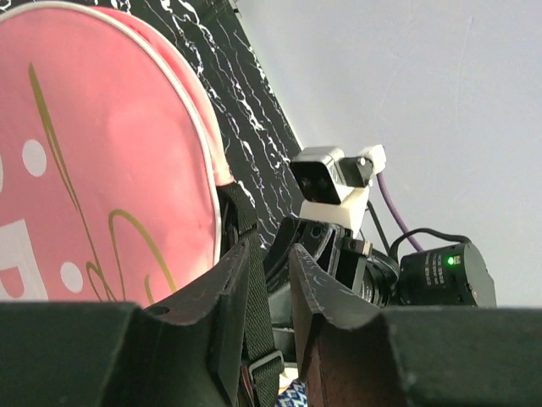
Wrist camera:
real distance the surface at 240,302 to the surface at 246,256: 1 in
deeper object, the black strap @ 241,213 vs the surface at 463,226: the surface at 463,226
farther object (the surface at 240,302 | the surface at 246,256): the surface at 246,256
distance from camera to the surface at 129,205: 7 in
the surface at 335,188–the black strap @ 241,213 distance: 4 in
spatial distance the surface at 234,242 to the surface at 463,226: 26 in
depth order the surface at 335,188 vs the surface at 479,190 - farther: the surface at 479,190
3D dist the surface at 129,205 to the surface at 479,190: 26 in
